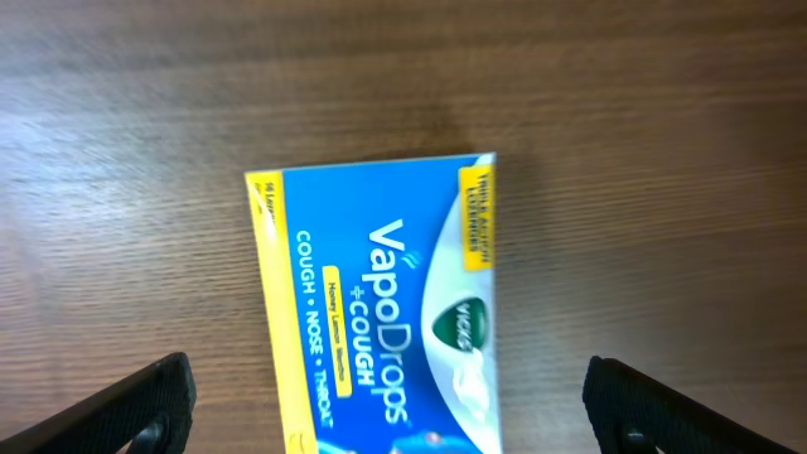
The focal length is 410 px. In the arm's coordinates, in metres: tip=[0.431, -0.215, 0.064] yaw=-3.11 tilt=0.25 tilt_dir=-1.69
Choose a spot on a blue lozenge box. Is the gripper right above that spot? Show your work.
Blue lozenge box: at (373, 228)
Where the gripper would land: (395, 308)
Error right in the image ~ -0.007 m
Error up in the image ~ 0.027 m
Image right, in the arm's axes = (cos(yaw), sin(yaw)) = (cos(-3.11), sin(-3.11)) = (-1.000, -0.032)
Image up, in the arm's axes = (-sin(yaw), cos(yaw)) = (0.032, -1.000)
Move = error right * image right + error up * image up = -0.007 * (-1.000, -0.032) + 0.027 * (0.032, -1.000) = (0.008, -0.027) m
Target = tip + move = (0.431, -0.215) + (0.008, -0.027) = (0.439, -0.242) m
Distance to move = sqrt(0.008**2 + (-0.027)**2) = 0.028 m
Lined up (within 0.02 m)? 0.028 >= 0.02, so no
